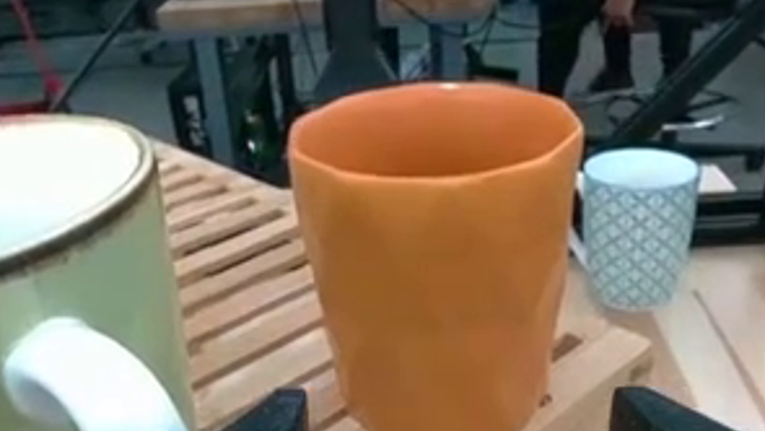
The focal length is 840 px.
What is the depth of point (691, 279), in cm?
70.8
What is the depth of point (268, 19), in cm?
186.9
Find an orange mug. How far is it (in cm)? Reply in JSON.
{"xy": [442, 198], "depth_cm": 21.9}
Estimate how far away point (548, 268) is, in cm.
24.7
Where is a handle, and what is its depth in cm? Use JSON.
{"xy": [73, 375], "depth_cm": 13.8}
